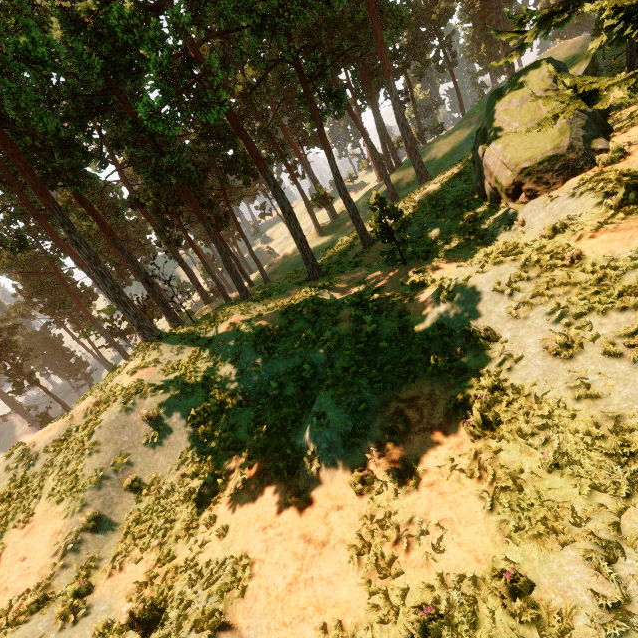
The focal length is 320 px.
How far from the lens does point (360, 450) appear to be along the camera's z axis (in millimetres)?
8016

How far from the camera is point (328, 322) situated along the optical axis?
12.7 meters

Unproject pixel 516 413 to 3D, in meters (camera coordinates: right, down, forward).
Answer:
(4.00, 1.91, 6.49)

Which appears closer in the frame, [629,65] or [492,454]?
[492,454]

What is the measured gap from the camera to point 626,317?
5.96m

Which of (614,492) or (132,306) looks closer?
(614,492)

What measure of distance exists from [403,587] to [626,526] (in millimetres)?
3288

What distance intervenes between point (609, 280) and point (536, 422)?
336cm

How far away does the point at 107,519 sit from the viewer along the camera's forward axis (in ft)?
35.7

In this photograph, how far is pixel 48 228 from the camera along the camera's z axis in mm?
24525

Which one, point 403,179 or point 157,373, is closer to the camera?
point 157,373

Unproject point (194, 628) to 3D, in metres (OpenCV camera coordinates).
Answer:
(-2.33, 5.79, 5.98)

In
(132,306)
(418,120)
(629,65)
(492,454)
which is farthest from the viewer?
(418,120)

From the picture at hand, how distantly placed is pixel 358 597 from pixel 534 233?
425 inches

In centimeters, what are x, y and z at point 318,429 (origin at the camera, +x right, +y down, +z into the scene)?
(-2, 297, 860)

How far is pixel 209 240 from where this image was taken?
61993 mm

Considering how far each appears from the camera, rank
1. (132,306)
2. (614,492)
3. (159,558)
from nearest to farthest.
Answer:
(614,492) → (159,558) → (132,306)

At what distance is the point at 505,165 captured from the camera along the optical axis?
11.6 metres

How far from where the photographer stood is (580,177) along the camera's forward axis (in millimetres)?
10018

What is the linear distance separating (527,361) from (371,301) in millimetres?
6268

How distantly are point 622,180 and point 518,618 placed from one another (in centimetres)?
1044

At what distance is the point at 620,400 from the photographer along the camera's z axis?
5365 mm

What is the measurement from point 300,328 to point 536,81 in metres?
12.9
